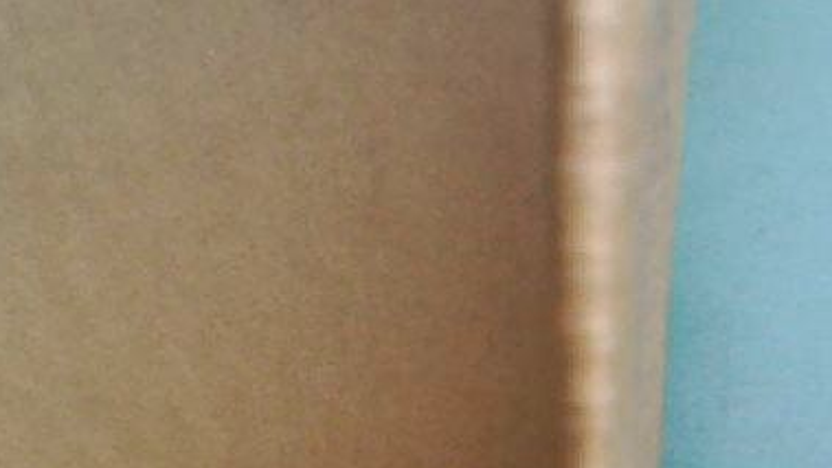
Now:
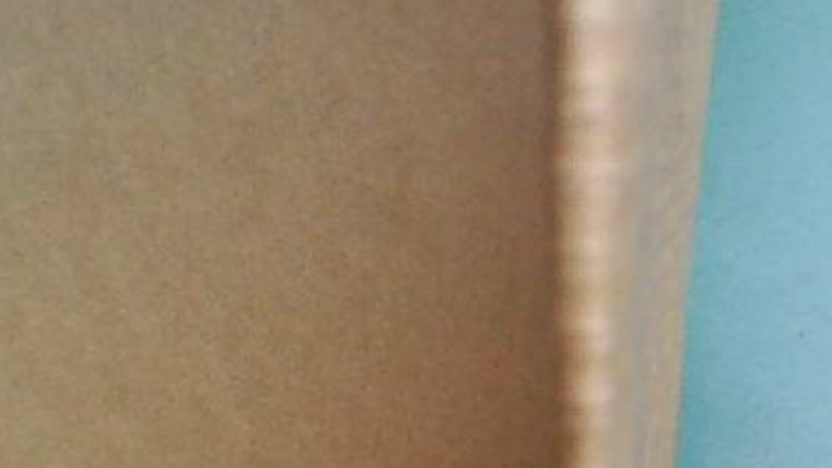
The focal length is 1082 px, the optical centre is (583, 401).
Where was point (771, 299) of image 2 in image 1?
[726, 193]
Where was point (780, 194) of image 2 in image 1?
[735, 74]
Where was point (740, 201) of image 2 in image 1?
[692, 82]
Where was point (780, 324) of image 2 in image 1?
[736, 220]
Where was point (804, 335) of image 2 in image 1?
[763, 231]
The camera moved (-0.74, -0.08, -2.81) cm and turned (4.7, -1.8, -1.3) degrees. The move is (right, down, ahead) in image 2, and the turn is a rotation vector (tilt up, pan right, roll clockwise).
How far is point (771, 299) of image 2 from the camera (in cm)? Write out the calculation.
Match in image 1: (726, 193)
Lens distortion: small
With the camera's turn undone = (726, 193) rotated by (-4.7, 1.8, 1.3) degrees = (762, 287)
Shift in y = 287 − 299 = -12 px
Pixels from centre = 287 − 401 = -114 px
Depth = (focal length × move down − pixels from centre × move ahead) / shift = (1082 × (-0.08) − (-114) × (-2.81)) / (-12) = (-86.56 − 320.34) / (-12) = -406.9 / (-12) = 33.9 cm
